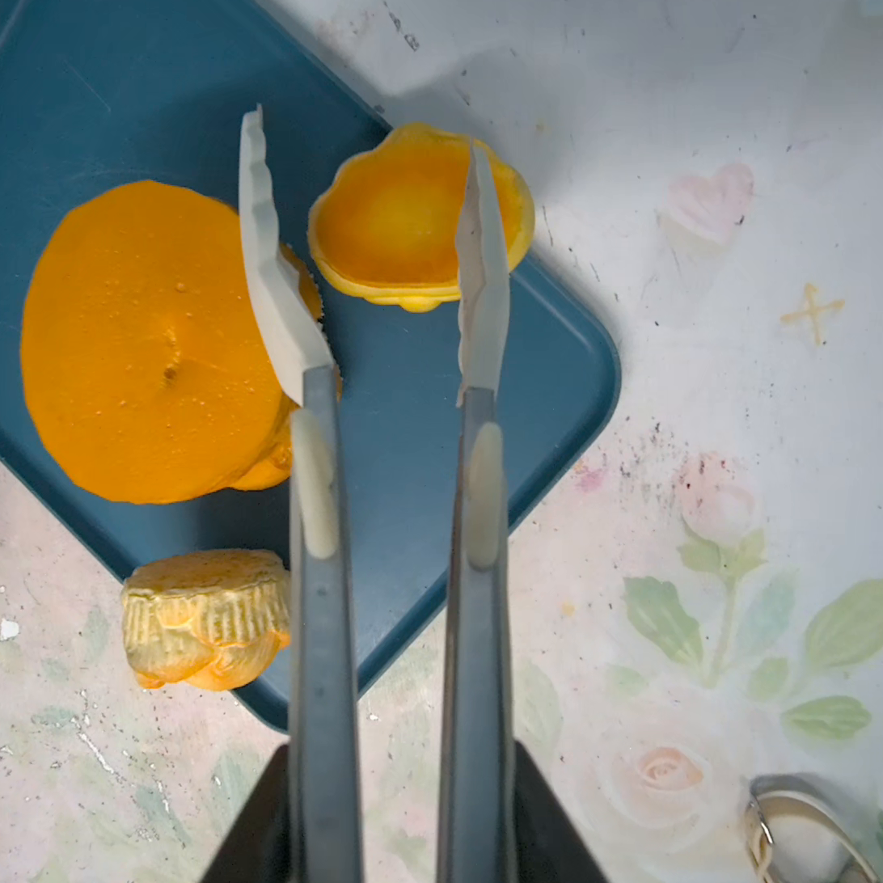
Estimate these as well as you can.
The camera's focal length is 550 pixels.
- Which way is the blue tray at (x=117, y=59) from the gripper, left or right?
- left
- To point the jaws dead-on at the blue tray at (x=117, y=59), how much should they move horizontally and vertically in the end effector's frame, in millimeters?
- left by 143 mm / up by 134 mm
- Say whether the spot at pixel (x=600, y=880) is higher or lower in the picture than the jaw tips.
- lower
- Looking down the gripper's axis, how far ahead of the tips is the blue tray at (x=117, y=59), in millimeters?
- 290 mm
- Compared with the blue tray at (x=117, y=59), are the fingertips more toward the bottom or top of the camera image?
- bottom
